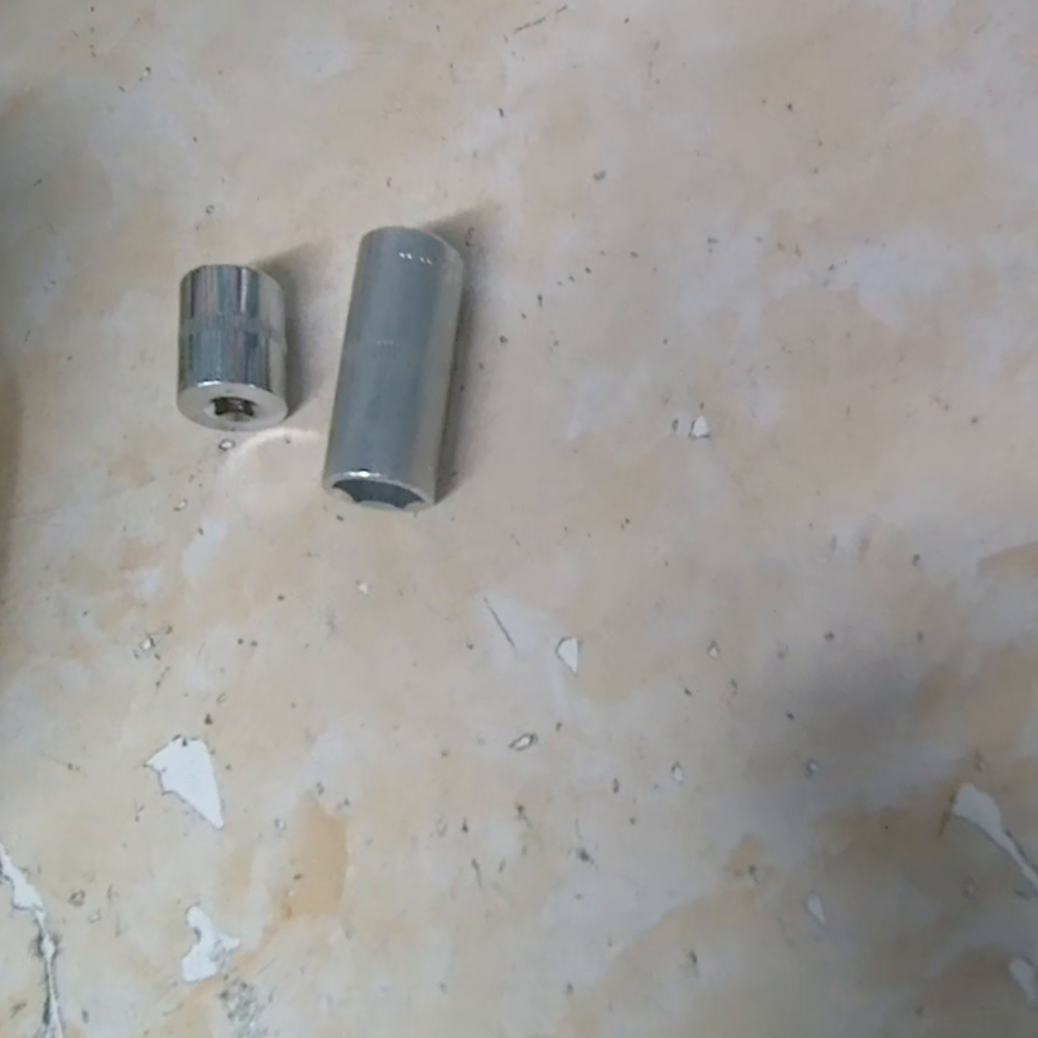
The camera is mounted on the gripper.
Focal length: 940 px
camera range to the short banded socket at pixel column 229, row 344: 7 in
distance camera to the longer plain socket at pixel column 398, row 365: 7 in
